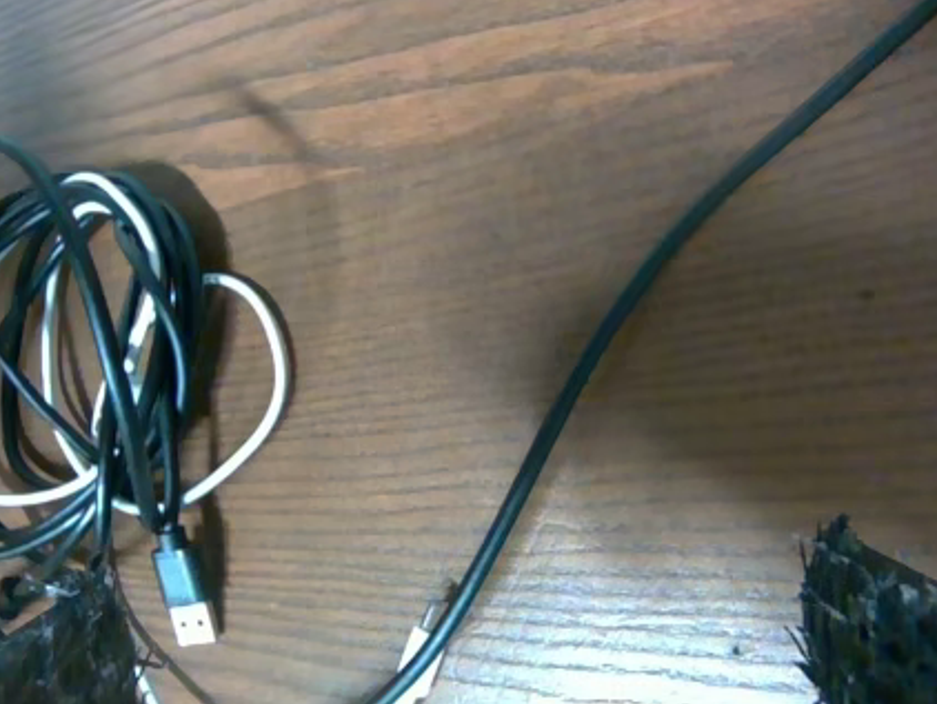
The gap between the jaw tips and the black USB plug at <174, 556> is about 13.7 cm.
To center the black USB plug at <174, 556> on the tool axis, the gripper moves 7.7 cm to the left and 6.3 cm down.
